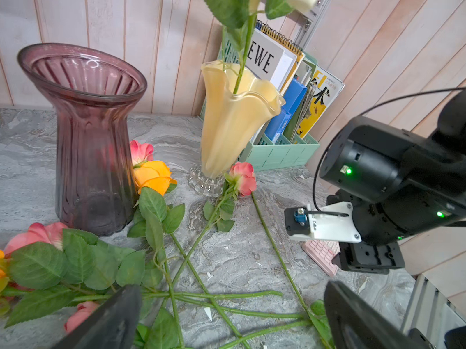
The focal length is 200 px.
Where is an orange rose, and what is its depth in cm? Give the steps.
Pixel: (153, 175)
Edge pixels: (144, 163), (161, 194)
Size in the image = sqrt((161 - 144)^2 + (194 - 163)^2) = 35 px
Actual size: about 5.4 cm
Distance from the camera = focal length * actual size / size in the image = 200 * 5.4 / 35 = 30.9 cm
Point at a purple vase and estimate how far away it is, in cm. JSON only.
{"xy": [92, 86], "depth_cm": 21.1}
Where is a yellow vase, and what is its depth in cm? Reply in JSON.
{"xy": [236, 114], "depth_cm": 28.7}
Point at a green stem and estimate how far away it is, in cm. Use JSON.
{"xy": [304, 322], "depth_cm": 32.0}
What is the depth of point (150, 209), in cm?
30.2
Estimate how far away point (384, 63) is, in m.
0.547
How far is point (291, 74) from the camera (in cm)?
43.2
